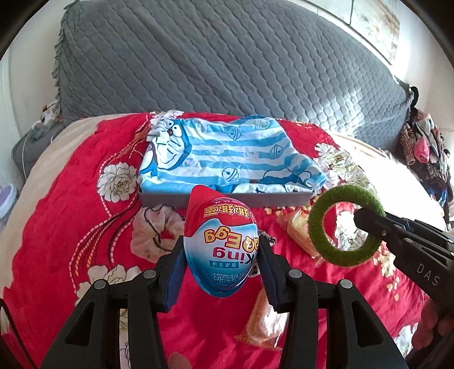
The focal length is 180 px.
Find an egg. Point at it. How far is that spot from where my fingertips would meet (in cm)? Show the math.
Where the fingertips would meet: at (224, 240), depth: about 13.1 cm
Egg: at (220, 244), depth: about 9.1 cm
Forward = object depth - fingertip depth = 9.1 - 13.1 = -4.0 cm
Right of the fingertips: about -0.2 cm
Down from the fingertips: about -0.8 cm
Total distance = sqrt(forward^2 + right^2 + down^2) = sqrt((-4.0)^2 + (-0.2)^2 + (-0.8)^2) = 4.1 cm
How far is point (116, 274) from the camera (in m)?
0.19
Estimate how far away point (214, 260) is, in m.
0.09
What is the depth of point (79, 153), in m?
0.31
